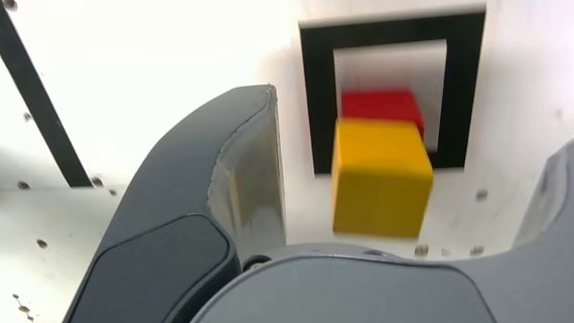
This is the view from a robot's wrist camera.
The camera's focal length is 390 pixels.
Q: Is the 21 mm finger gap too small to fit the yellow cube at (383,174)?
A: Yes.
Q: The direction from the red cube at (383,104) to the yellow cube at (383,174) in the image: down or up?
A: Down.
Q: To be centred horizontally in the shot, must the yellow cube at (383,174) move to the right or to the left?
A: Left.
